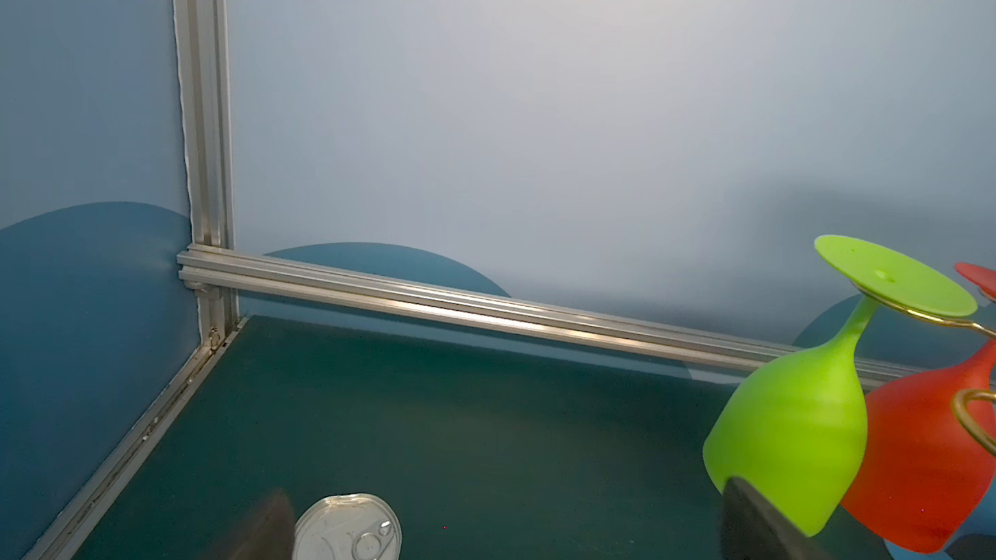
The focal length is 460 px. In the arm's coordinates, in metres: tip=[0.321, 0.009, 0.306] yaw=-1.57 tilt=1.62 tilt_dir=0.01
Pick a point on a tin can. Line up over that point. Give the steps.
Tin can: pixel (347, 550)
Going straight down, the gripper lands: below the image
Offset right in the image ≈ -0.052 m
Offset up in the image ≈ 0.144 m
Image right, in the arm's axes = (cos(yaw), sin(yaw)) = (cos(-1.57), sin(-1.57)) = (0.001, -1.000)
Image up, in the arm's axes = (-sin(yaw), cos(yaw)) = (1.000, 0.001)
Move = offset right · image right + offset up · image up = -0.052 · (0.001, -1.000) + 0.144 · (1.000, 0.001) = (0.144, 0.052) m
Target = tip + move = (0.321, 0.009) + (0.144, 0.052) = (0.465, 0.061) m
Distance to move = √(0.144² + 0.052²) = 0.153 m
Lined up before the move (within 0.02 m)? 0.153 ≥ 0.02, so no
